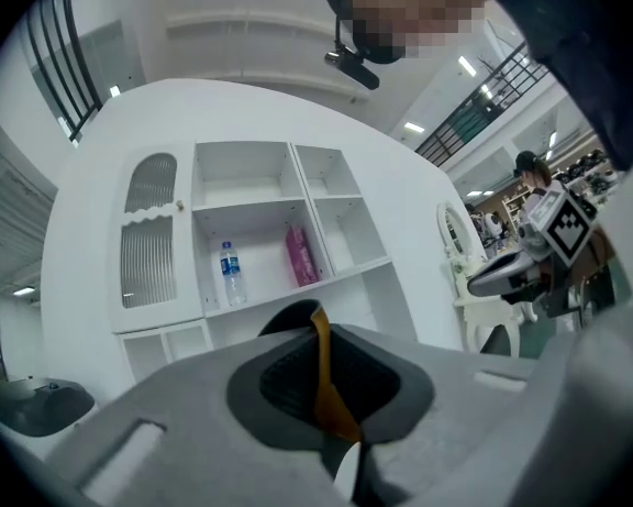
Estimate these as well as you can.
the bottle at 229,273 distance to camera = 54.2 cm
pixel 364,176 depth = 108.8 cm
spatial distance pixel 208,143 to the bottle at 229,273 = 52.3 cm
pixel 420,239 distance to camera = 110.4 cm
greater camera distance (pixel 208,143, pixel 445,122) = pixel 445,122
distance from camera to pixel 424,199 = 130.3 cm
